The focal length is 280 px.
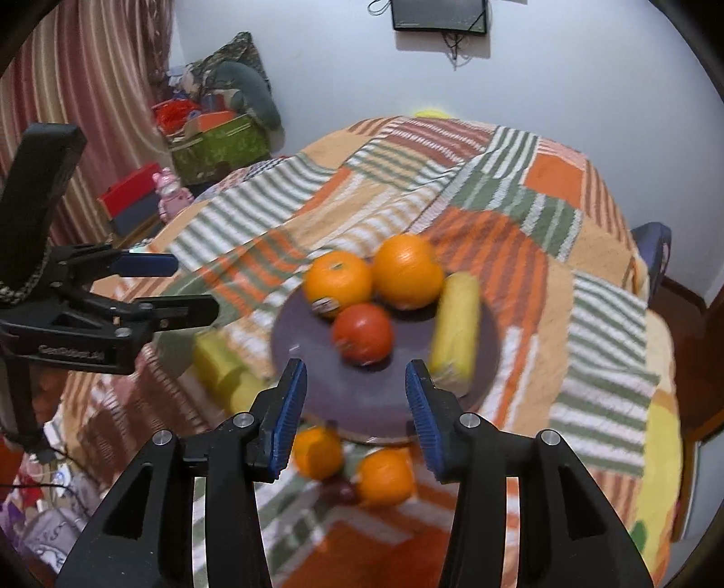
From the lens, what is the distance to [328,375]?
214 mm

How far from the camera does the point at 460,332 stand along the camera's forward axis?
0.185 meters

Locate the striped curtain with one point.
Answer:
[91, 81]

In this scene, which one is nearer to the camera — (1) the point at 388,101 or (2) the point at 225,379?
(2) the point at 225,379

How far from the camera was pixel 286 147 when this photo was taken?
147.6cm

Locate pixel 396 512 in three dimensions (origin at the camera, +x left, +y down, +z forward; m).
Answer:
(-0.026, 0.133, 0.137)

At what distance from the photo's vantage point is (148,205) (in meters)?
0.776

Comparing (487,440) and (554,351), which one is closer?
(487,440)

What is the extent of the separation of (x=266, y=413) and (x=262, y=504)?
4.63 inches

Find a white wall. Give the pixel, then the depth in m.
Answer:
(340, 68), 1.005 m

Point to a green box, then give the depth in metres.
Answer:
(222, 147), 1.180 metres

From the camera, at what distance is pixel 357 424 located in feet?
0.571

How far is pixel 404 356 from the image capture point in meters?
0.220

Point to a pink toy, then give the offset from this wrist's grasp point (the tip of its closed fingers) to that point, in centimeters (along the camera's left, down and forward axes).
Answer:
(170, 192), offset (62.7, -40.2, 62.6)

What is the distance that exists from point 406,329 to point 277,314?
11.5cm

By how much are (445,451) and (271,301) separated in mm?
237

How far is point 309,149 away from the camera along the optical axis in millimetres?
460

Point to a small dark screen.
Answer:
[440, 16]

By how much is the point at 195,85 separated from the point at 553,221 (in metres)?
1.818

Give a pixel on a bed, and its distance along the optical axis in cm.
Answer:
(520, 217), 31.9 cm

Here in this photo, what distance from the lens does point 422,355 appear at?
219 mm

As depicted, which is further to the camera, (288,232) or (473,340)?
(288,232)

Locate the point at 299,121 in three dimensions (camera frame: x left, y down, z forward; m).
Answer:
(0.303, -0.997, 1.317)
